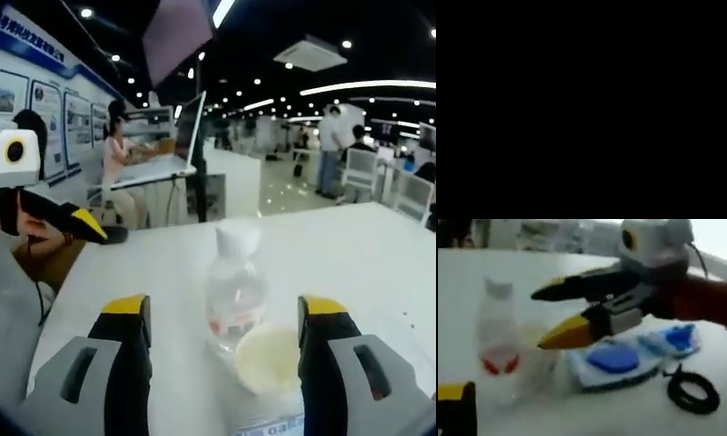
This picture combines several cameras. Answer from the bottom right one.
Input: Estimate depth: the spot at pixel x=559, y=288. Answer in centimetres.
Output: The depth is 26.6 centimetres.
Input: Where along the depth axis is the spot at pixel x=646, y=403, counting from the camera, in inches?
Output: Somewhere near 13.3 inches.
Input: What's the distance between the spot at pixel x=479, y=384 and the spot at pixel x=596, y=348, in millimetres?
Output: That's roughly 233 millimetres.
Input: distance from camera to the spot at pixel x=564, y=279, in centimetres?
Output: It's 26.8 centimetres away.
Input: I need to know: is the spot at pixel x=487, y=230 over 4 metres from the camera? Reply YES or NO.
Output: NO
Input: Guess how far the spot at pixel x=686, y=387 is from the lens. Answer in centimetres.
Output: Somewhere near 38.1 centimetres.
